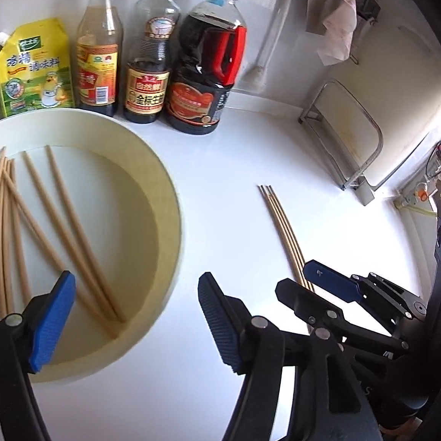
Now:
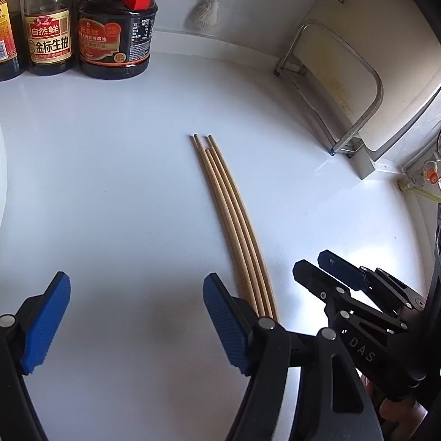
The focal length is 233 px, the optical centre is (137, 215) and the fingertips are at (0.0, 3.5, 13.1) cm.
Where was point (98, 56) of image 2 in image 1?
[190, 116]
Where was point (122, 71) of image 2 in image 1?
[201, 129]
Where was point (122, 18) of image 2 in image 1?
[214, 90]
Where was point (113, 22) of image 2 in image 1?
[209, 92]
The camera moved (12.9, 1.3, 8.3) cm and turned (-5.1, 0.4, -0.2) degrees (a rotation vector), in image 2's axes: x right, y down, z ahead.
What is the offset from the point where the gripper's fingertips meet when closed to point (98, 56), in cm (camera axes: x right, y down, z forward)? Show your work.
Same point in image 1: (190, 116)
Lens distortion: too large to triangulate
Estimated depth ≈ 23.6 cm
Right of the camera ≈ -4.7 cm
Down from the camera ≈ -19.7 cm
From the fingertips = (right, down, depth) − fingertips = (-4.7, -19.7, 23.6) − (0.0, 3.5, 13.1) = (-4.7, -23.2, 10.5) cm
Would the fingertips close on that exact spot? no
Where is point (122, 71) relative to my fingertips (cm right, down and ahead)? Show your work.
Same point in image 1: (201, 129)
Lens distortion: too large to triangulate
Estimated depth ≈ 25.9 cm
Right of the camera ≈ -1.9 cm
Down from the camera ≈ -18.5 cm
From the fingertips = (right, down, depth) − fingertips = (-1.9, -18.5, 25.9) − (0.0, 3.5, 13.1) = (-1.9, -22.0, 12.8) cm
Would the fingertips close on that exact spot? no
